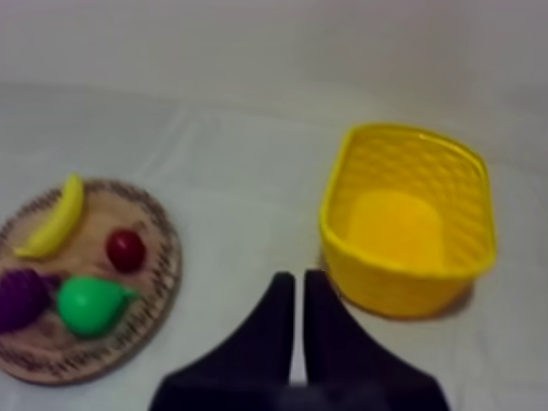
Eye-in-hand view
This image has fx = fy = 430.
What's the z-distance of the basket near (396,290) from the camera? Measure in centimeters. 38.7
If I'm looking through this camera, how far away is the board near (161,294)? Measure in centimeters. 45.4
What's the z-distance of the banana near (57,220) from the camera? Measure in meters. 0.508
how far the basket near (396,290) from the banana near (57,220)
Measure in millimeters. 424
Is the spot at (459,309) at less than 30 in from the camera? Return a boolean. True
